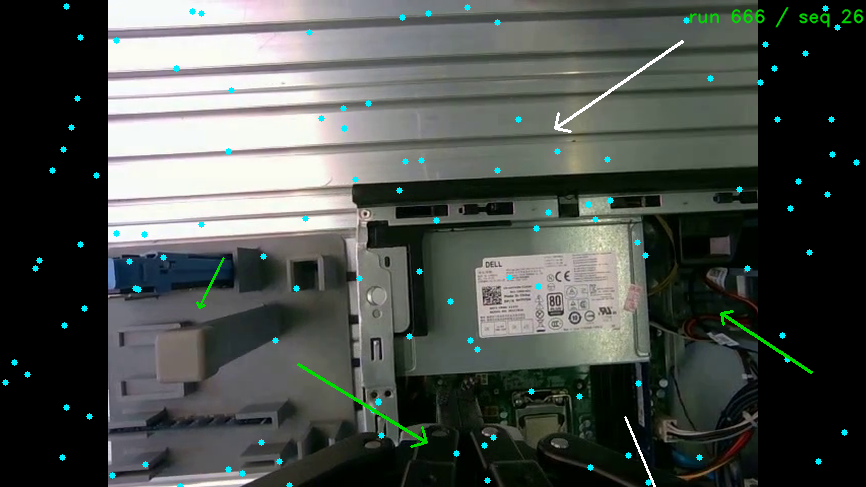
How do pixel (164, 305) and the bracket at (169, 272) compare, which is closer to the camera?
Pretty sure it's the bracket at (169, 272).
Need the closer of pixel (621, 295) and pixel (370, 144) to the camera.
Pixel (621, 295) is nearer the lens.
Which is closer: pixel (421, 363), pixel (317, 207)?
Pixel (421, 363), by the look of it.
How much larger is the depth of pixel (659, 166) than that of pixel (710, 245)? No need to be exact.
Around 15 centimeters, I think.
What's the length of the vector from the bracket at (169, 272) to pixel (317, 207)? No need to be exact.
That's roughly 15 centimeters.
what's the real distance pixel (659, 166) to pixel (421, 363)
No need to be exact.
That's roughly 31 centimeters.
